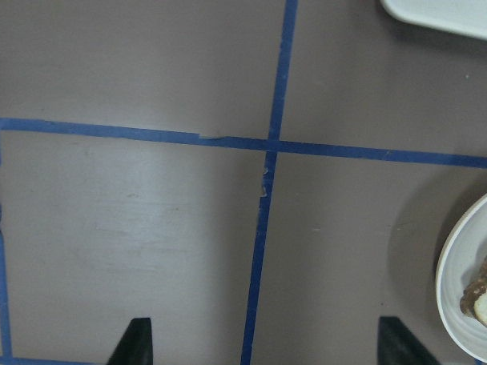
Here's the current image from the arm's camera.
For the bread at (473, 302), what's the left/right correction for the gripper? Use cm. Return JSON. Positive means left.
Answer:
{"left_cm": -20.9}
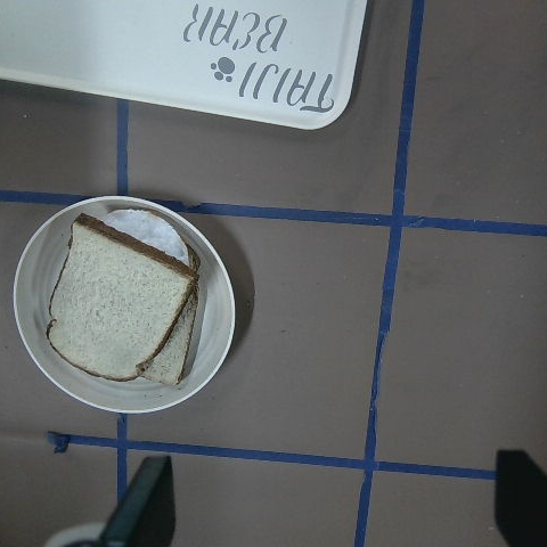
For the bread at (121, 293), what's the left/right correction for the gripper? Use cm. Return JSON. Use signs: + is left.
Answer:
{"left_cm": 15.7}
